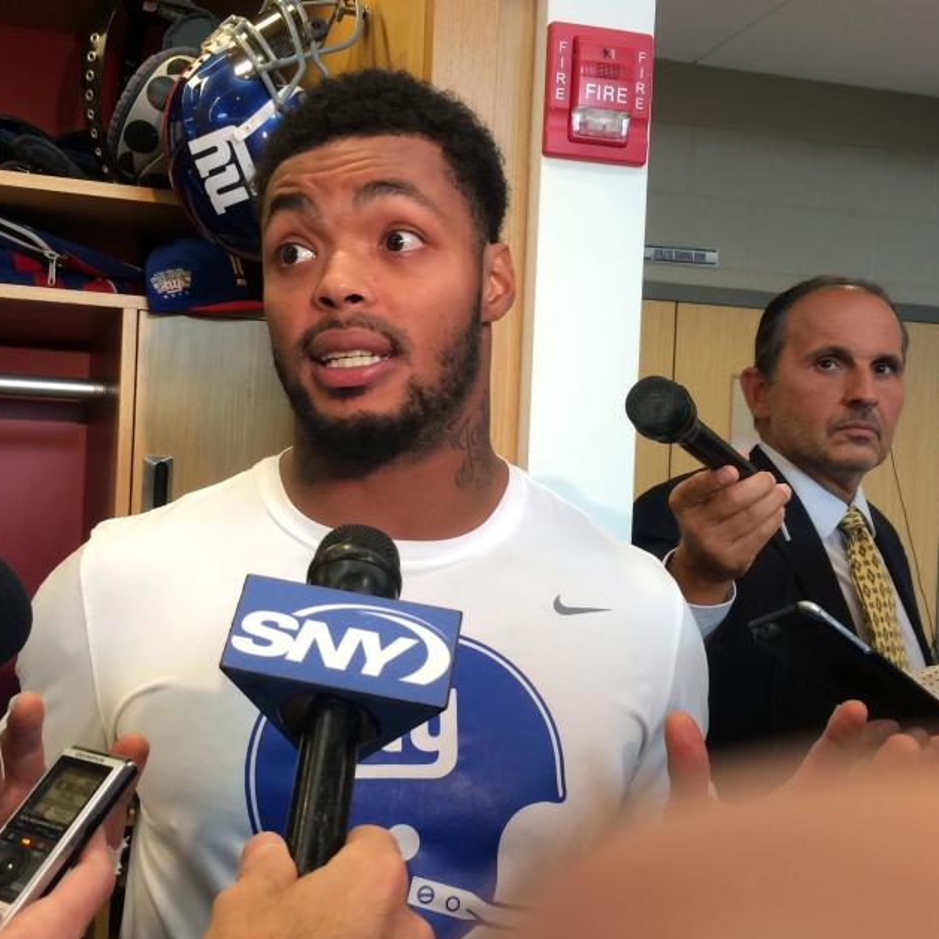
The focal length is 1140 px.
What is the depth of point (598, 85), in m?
1.42
